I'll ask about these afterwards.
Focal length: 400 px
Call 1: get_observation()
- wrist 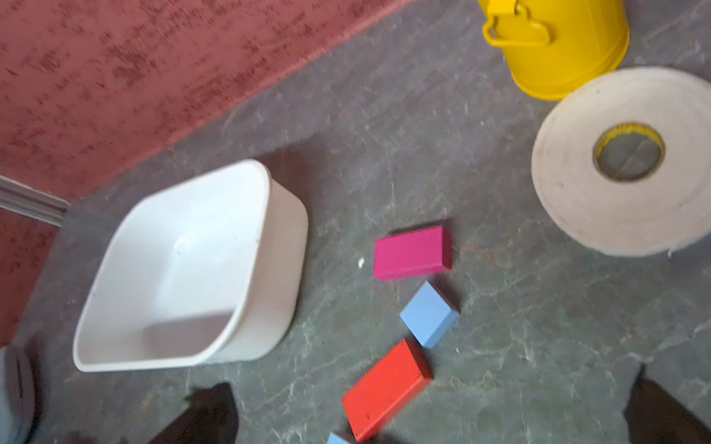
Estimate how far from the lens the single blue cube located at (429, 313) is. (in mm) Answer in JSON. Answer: {"value_mm": 275}
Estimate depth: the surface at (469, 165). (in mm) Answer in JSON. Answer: {"value_mm": 312}
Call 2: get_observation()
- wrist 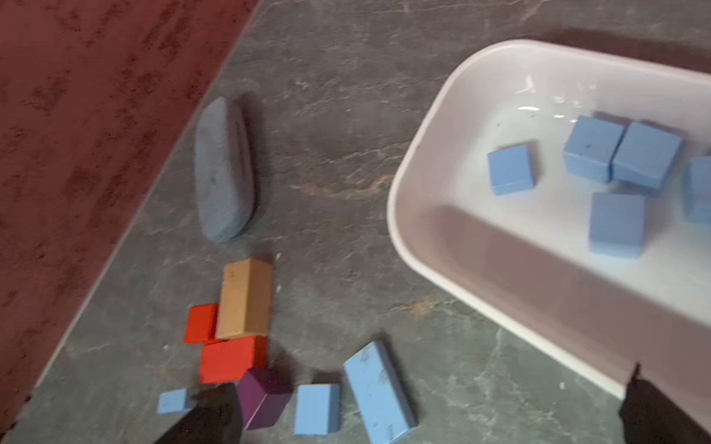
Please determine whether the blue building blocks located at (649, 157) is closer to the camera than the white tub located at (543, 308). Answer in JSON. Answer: {"value": true}
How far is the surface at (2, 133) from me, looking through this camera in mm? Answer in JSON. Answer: {"value_mm": 500}
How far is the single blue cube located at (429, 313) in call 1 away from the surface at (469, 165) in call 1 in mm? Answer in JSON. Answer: {"value_mm": 114}
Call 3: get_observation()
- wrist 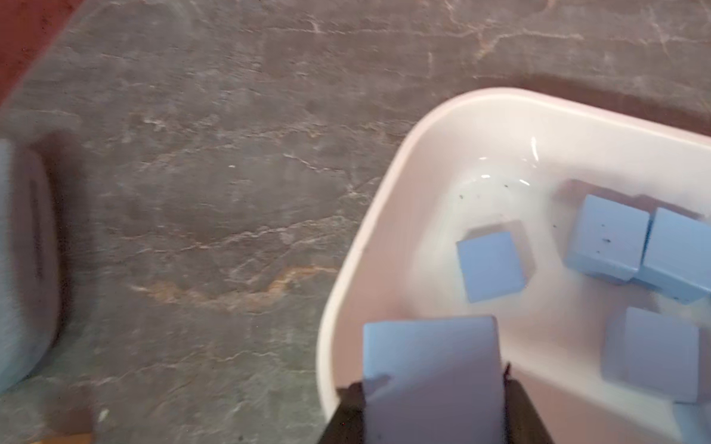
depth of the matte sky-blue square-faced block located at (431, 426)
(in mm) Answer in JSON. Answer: {"value_mm": 82}
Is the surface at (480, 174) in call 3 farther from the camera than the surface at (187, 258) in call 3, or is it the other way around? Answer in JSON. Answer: {"value": "surface at (187, 258) in call 3"}
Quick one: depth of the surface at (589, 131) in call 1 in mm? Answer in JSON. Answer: {"value_mm": 246}
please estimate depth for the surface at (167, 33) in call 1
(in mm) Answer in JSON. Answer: {"value_mm": 524}
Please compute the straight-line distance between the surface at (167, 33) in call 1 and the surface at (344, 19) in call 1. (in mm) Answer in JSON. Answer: {"value_mm": 216}
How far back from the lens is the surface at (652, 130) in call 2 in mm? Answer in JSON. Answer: {"value_mm": 219}
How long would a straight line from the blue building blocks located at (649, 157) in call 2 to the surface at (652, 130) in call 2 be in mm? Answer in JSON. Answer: {"value_mm": 18}
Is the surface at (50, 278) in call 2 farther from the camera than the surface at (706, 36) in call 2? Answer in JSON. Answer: {"value": true}
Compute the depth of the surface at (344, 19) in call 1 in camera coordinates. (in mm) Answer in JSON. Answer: {"value_mm": 493}
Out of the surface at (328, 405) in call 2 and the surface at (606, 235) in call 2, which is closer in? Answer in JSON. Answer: {"value": "surface at (606, 235) in call 2"}
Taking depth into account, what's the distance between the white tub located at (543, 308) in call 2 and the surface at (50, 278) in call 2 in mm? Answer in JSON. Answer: {"value_mm": 595}
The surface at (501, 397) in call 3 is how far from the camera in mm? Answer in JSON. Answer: {"value_mm": 81}
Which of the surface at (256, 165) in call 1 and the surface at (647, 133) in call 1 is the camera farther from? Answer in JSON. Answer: {"value": "surface at (256, 165) in call 1"}
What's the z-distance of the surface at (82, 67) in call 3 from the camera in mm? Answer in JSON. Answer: {"value_mm": 383}
